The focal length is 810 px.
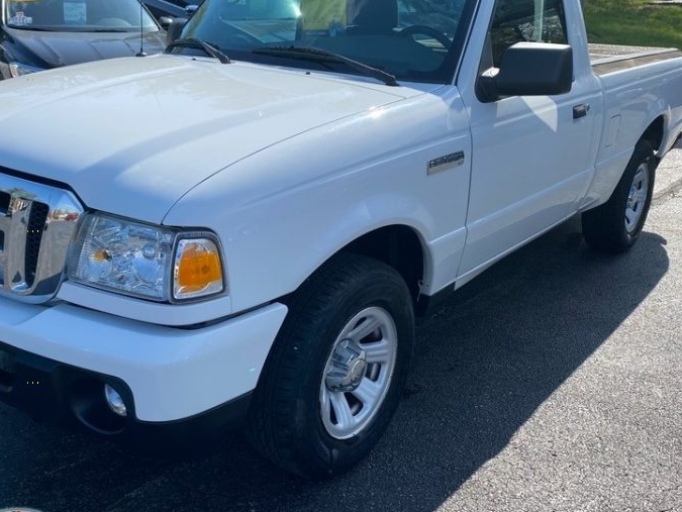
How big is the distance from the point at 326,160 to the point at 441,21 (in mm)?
1275

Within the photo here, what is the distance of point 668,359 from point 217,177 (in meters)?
2.94

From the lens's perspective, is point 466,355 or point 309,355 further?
point 466,355

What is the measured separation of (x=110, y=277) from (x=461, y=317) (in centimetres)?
269

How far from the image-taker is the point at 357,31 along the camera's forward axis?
374cm

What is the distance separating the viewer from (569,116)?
4.25m

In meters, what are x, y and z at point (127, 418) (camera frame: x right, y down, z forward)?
(-0.64, 0.48, 2.42)

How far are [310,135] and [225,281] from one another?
2.10ft

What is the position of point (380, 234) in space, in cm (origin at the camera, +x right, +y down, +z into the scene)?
(16, -9, 327)

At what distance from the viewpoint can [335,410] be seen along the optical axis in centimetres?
311

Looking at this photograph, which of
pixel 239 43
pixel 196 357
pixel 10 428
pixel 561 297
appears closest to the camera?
pixel 196 357

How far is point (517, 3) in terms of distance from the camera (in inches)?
157

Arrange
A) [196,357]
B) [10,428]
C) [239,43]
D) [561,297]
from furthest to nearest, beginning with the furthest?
[561,297] → [239,43] → [10,428] → [196,357]

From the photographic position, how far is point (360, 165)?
2847 millimetres

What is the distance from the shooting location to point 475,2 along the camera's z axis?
3.64 metres

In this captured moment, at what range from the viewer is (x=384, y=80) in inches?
135

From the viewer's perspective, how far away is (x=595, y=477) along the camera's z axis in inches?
130

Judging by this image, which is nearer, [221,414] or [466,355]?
[221,414]

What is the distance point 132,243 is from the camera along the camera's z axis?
2411 millimetres

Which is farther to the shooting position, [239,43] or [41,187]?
[239,43]

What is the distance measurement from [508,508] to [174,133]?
71.9 inches

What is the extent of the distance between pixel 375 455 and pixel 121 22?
684 centimetres

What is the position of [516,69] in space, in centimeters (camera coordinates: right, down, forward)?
(72, -76, 334)
